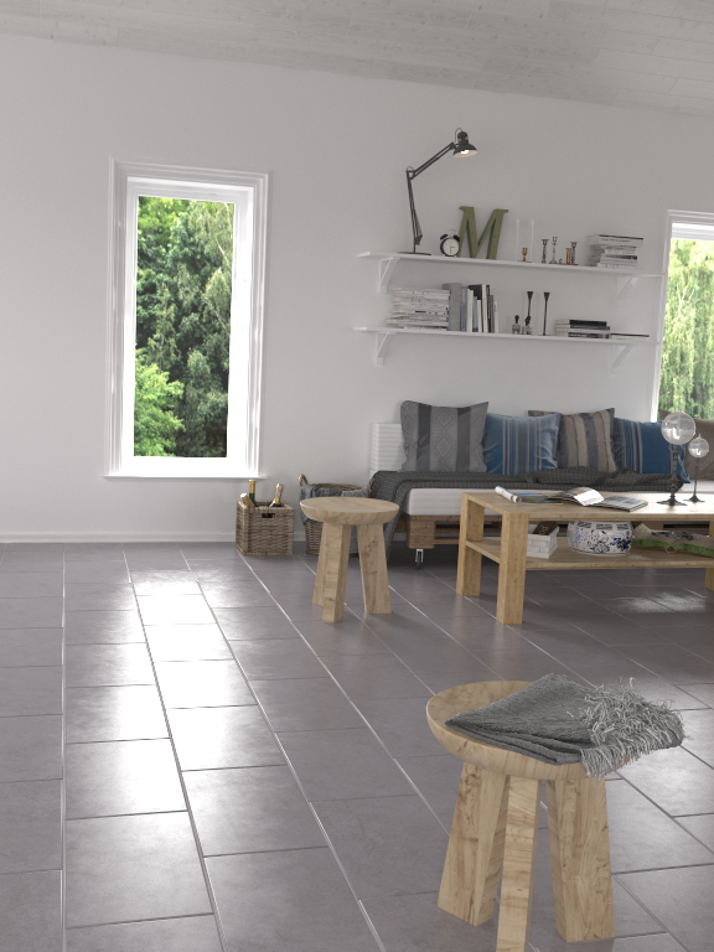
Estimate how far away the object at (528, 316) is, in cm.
651.7
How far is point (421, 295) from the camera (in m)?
6.298
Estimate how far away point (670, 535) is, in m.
5.200
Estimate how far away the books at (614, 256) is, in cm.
657.5
